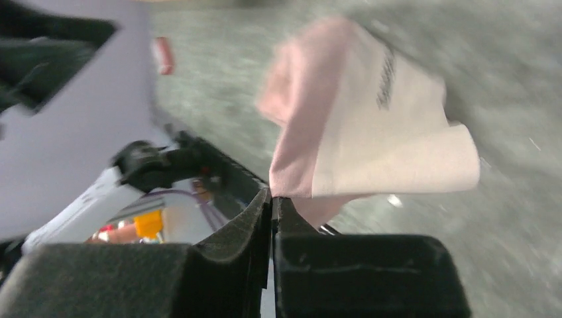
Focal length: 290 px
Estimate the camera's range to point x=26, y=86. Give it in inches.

The camera is separated from point x=26, y=86 by 10.4 in.

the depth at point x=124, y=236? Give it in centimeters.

Point x=124, y=236 has a depth from the camera of 86.9 cm.

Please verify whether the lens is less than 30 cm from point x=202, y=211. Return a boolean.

false

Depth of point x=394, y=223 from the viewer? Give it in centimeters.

In this image, the depth of point x=394, y=223 is roughly 28.0 cm.

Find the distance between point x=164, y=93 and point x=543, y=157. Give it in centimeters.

Measured in 3D, the distance from point x=164, y=93 to point x=543, y=157 is 71.6 cm.

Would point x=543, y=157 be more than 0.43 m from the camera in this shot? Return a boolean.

false

